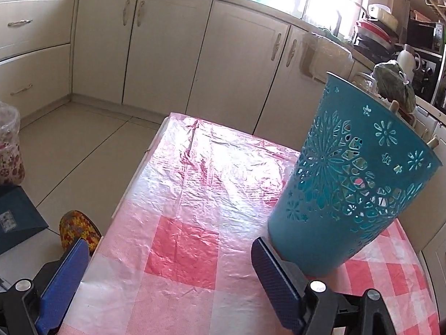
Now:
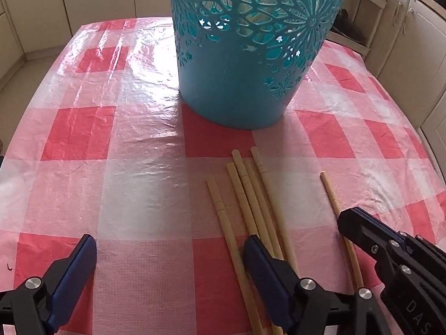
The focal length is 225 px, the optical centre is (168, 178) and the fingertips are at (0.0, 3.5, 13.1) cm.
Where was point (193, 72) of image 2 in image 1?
[299, 229]
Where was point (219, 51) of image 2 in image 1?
[333, 225]
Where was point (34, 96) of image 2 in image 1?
[132, 187]
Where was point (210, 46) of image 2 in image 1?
[328, 220]
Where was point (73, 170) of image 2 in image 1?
[183, 294]
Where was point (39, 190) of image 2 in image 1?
[144, 305]
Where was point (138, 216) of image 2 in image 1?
out of view
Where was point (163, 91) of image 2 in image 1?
[257, 229]
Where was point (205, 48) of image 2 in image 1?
[324, 220]
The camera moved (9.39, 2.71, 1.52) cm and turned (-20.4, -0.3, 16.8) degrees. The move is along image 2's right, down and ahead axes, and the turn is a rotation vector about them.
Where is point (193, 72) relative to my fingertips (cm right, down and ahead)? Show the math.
Same point in image 1: (299, 229)
Lens distortion: too large to triangulate
Depth by eye ≈ 14.8 cm
Right of the camera ≈ 1.7 cm
Down from the camera ≈ -7.6 cm
From the fingertips = (right, down, depth) − fingertips = (1.7, -7.6, 14.8) − (0.0, 3.5, 13.1) = (1.7, -11.1, 1.7) cm
Between the fingers? no
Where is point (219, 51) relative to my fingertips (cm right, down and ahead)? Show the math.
Same point in image 1: (333, 225)
Lens distortion: too large to triangulate
Depth by eye ≈ 11.6 cm
Right of the camera ≈ 3.0 cm
Down from the camera ≈ -7.6 cm
From the fingertips = (right, down, depth) − fingertips = (3.0, -7.6, 11.6) − (0.0, 3.5, 13.1) = (3.0, -11.1, -1.5) cm
Between the fingers? no
